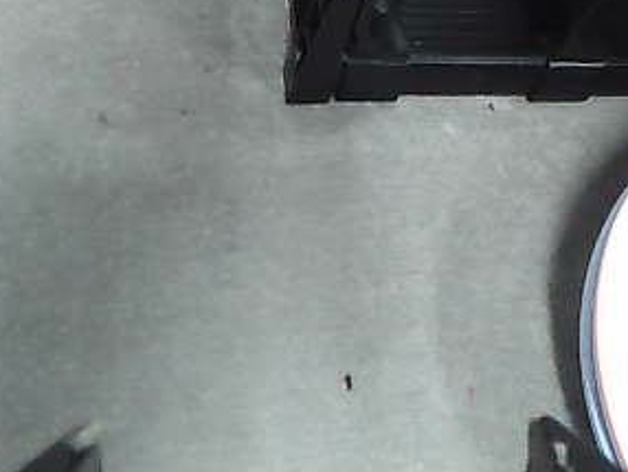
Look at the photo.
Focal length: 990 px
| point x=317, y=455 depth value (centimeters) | 32.4 |
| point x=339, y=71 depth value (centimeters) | 34.2 |
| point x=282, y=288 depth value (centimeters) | 33.9 |
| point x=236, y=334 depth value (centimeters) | 33.1 |
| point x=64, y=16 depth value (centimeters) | 35.4 |
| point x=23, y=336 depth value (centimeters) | 31.7 |
